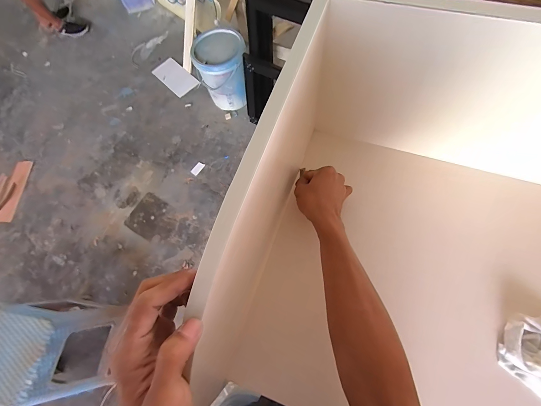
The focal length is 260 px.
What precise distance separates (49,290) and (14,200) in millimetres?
768

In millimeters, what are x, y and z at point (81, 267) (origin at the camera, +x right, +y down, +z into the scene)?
(-1035, 355, 1437)

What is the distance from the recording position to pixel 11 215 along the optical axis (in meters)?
1.75

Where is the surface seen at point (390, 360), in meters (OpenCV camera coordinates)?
(0.128, 0.169, 0.281)

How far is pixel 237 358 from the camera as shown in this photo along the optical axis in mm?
440

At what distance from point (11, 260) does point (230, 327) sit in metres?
1.70

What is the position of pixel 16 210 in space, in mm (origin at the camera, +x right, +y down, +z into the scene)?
(-1636, 51, 1693)

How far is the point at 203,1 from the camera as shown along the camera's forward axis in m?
1.66

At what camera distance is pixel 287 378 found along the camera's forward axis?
437 millimetres

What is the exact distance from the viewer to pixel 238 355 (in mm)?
442

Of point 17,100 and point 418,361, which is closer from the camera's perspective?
point 418,361

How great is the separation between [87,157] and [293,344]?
69.56 inches

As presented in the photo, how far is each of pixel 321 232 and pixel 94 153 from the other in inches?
70.54

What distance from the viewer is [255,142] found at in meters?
0.26

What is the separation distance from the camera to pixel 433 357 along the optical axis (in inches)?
21.22

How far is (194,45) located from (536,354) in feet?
5.64

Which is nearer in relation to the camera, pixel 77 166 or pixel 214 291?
pixel 214 291

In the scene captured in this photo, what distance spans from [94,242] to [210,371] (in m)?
1.38

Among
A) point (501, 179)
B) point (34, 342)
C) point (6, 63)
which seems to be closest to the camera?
point (501, 179)

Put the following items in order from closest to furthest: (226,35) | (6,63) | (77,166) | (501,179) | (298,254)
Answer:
(298,254) → (501,179) → (226,35) → (77,166) → (6,63)

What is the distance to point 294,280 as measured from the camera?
0.48m

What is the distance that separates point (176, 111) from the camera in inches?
68.07

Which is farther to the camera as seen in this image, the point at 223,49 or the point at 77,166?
the point at 77,166
